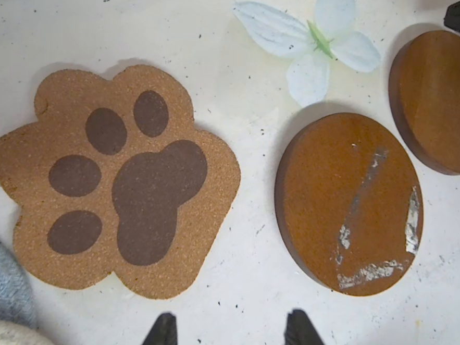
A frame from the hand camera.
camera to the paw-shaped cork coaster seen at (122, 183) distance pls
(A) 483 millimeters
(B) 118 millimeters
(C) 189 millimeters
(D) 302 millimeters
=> (C)
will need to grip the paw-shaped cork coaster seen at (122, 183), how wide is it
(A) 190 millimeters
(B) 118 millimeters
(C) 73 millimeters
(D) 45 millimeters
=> (B)
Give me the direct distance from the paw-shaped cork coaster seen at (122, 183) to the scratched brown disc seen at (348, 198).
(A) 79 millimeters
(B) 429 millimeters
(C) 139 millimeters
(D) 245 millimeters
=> (C)
